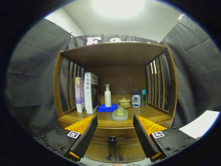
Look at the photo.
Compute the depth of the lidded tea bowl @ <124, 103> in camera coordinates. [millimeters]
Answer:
465 mm
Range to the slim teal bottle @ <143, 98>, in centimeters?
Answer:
46.6 cm
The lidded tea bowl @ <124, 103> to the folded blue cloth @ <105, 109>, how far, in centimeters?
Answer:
13.2 cm
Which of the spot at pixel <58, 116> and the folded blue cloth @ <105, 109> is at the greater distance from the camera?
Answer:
The folded blue cloth @ <105, 109>
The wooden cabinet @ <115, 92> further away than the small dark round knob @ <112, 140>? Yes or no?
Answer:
Yes
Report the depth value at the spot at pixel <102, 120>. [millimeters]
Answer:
300 mm
